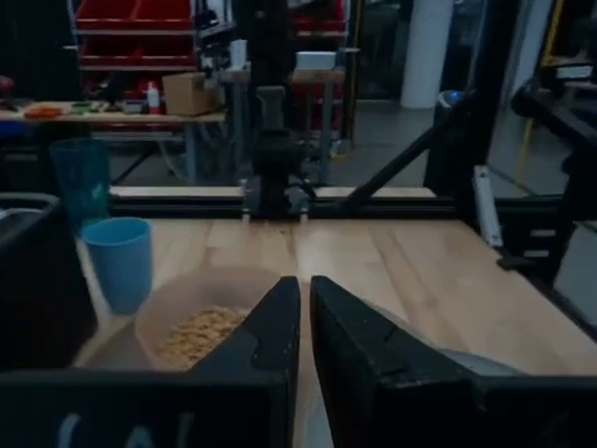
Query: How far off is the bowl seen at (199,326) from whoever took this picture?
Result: Approximately 41.6 cm
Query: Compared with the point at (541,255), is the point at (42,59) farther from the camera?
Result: Yes
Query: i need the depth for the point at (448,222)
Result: Approximately 78.0 cm
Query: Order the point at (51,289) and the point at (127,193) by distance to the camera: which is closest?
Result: The point at (51,289)
